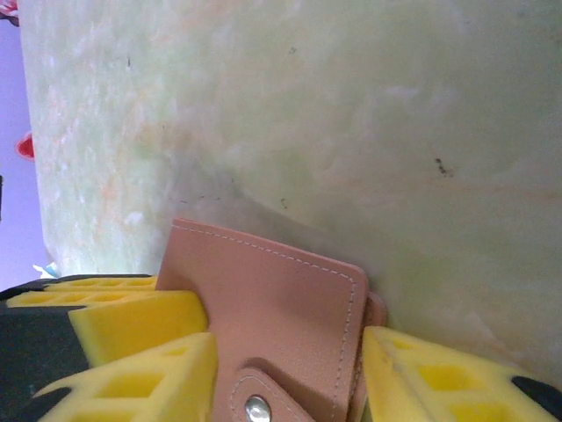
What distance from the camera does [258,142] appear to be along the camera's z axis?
0.122 m

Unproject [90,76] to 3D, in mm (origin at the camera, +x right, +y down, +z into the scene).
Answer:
(-136, -95, 239)

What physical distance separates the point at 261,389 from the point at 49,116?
35.6 cm

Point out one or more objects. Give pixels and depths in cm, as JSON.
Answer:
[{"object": "card holder", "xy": [281, 300], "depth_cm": 10.4}]

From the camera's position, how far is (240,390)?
0.113 m

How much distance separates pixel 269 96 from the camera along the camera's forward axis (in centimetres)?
11.5

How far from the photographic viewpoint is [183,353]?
0.255 feet

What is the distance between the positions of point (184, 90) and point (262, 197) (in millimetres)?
68

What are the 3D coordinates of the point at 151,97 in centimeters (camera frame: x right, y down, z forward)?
(-6.8, -5.9, 17.6)

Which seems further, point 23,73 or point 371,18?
point 23,73

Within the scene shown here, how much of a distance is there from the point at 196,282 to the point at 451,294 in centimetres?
8.3

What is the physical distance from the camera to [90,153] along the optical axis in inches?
10.09

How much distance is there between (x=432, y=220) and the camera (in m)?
0.081

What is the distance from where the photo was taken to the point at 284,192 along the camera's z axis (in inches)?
4.52

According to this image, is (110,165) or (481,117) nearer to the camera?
(481,117)

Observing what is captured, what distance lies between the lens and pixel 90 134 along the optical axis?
251 mm

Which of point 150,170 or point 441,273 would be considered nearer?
point 441,273

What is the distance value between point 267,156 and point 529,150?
0.076 m
